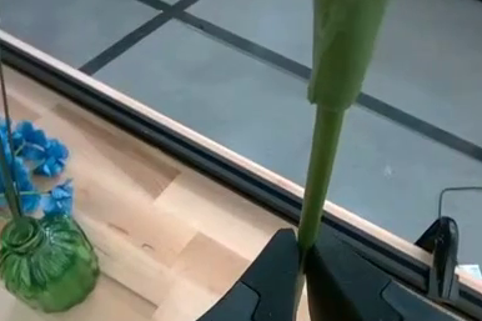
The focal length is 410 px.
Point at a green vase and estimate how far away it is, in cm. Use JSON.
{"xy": [49, 271], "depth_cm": 29.5}
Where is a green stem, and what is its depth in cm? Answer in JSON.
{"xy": [329, 116], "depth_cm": 7.4}
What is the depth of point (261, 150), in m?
1.51
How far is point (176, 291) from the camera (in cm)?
34.2
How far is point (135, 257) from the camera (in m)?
0.36
